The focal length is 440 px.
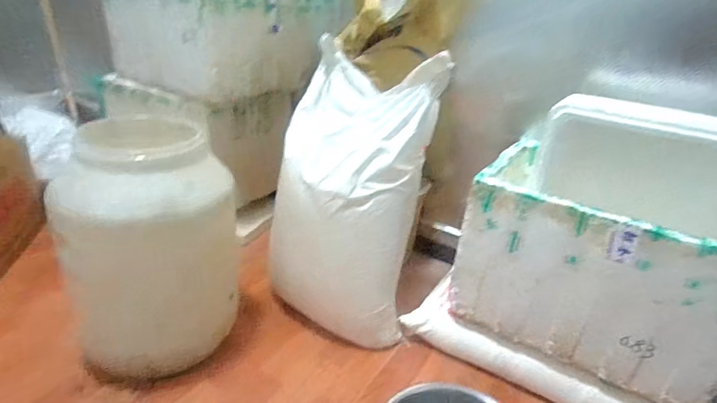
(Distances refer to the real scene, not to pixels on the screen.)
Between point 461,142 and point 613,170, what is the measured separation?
2.595 ft

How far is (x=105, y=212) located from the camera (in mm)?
879

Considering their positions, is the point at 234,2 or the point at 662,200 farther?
the point at 234,2

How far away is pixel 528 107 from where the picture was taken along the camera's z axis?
1.527 metres

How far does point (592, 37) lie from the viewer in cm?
131.3

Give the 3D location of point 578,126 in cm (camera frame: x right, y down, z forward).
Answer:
(46.0, -15.6, 91.2)

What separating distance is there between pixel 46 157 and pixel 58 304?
0.739 metres

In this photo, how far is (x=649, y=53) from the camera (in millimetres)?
1217

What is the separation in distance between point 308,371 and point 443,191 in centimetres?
91.4

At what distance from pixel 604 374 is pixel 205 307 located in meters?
0.942

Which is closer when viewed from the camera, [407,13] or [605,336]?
[605,336]

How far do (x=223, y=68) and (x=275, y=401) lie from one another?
0.988 m

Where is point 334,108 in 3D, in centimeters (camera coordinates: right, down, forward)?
(-6.6, -26.1, 122.3)

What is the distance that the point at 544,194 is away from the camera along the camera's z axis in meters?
0.972

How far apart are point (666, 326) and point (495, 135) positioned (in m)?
0.882

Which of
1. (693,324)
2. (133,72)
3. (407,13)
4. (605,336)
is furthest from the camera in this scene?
(133,72)

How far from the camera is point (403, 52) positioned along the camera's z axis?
131.7 centimetres

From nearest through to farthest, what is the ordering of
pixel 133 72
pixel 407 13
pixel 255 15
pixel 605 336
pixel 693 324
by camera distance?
pixel 693 324, pixel 605 336, pixel 407 13, pixel 255 15, pixel 133 72

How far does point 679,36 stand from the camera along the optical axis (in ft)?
3.735

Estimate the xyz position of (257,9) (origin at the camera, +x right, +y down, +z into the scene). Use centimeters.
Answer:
(-32.5, -61.6, 139.7)

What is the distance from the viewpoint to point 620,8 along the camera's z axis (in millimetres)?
1223

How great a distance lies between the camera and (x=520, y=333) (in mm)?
1112

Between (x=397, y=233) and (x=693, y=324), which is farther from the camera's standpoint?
(x=397, y=233)
